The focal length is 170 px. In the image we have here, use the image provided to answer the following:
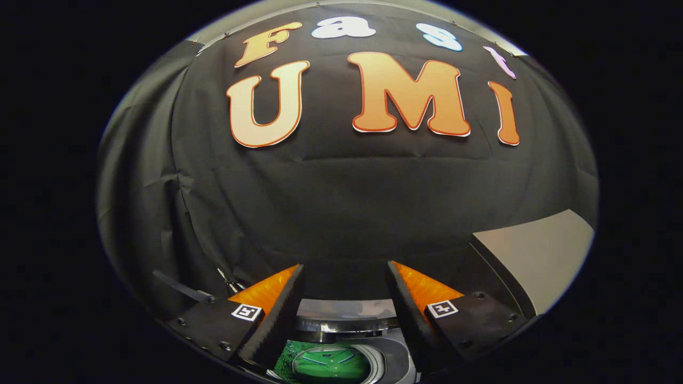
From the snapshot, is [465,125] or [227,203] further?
[227,203]

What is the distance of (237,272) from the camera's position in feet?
2.18

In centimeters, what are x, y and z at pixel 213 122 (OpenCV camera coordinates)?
(-51.2, -33.8, 46.1)

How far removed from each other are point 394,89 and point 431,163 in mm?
274

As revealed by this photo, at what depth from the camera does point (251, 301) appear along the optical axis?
0.08m

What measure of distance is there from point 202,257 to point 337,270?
61.8 cm

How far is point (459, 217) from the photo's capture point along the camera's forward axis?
513 mm

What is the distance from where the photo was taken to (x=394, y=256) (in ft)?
1.89

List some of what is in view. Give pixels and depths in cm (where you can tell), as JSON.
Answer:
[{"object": "pale flat panel", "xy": [533, 256]}, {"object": "booth wall", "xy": [341, 203], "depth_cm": 52.4}, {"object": "washing machine", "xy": [347, 341]}]

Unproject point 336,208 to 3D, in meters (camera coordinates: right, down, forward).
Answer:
(-0.030, 0.032, 0.532)

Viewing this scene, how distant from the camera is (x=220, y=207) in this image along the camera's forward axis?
582mm

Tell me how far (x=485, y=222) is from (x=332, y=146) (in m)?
0.65

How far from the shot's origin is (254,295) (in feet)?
0.28

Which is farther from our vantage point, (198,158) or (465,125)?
(198,158)

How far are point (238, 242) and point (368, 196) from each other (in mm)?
599

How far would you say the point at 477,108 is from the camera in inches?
15.26

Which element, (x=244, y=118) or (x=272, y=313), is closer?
(x=272, y=313)

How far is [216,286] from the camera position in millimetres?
581
